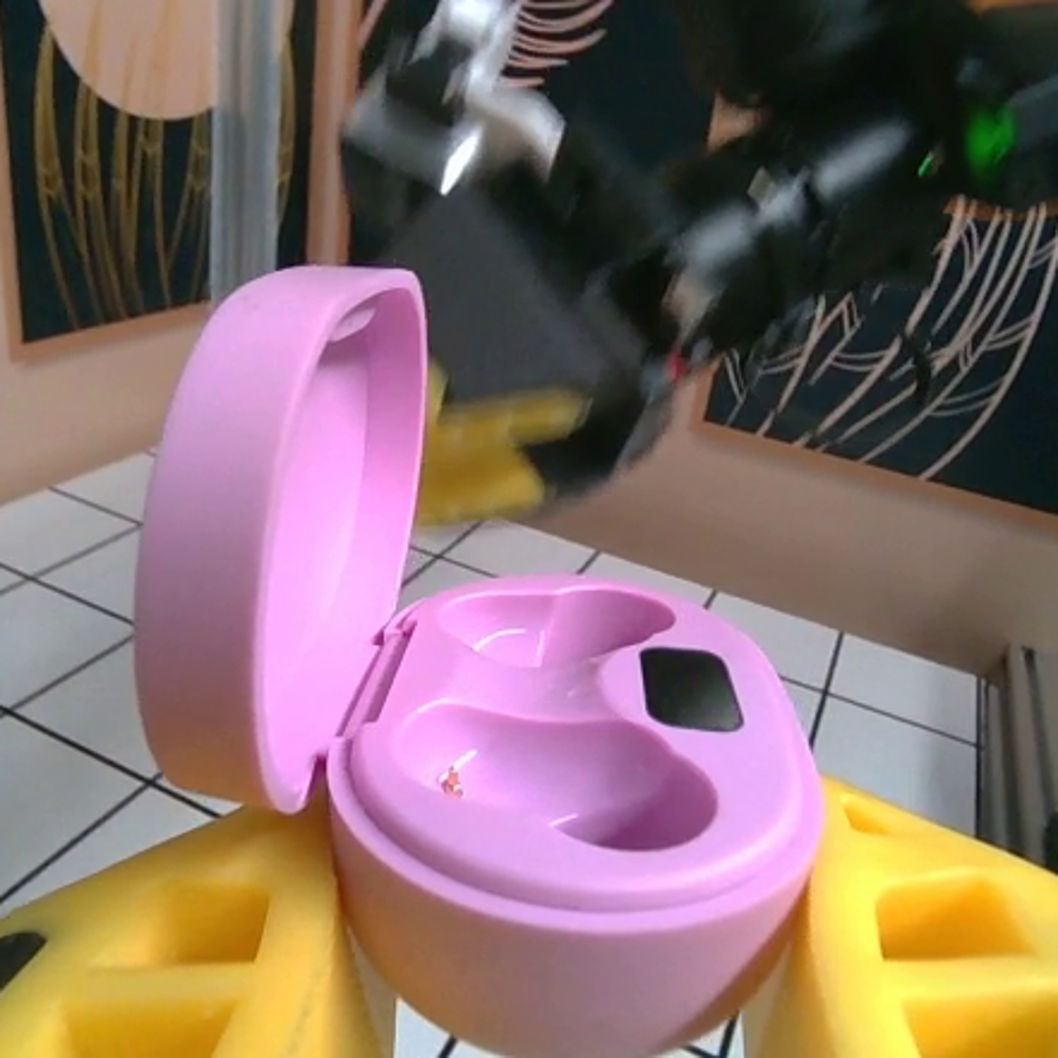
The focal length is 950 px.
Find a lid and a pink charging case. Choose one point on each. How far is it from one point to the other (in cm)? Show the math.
Lid: at (320, 440), depth ≈ 9.5 cm
Pink charging case: at (576, 795), depth ≈ 7.7 cm
Difference in the image plane ≈ 3.9 cm
Depth difference = 9.5 - 7.7 = 1.8 cm
Total distance = √(difference in the image plane² + depth difference²) = √(3.9² + 1.8²) = 4.3 cm
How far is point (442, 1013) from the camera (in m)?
0.068
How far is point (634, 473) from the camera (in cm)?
82.1
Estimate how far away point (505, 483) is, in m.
0.278
